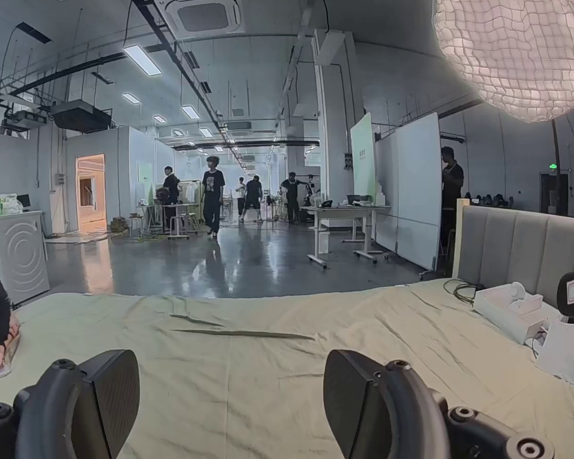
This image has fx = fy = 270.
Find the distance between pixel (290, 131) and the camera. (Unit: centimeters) 721.2 cm
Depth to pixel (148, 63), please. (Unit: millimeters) 3755 mm
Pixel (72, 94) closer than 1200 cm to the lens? yep
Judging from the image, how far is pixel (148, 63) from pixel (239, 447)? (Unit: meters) 5.363 m
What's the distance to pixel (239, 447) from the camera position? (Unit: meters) 0.329 m
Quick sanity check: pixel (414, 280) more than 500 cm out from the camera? nope
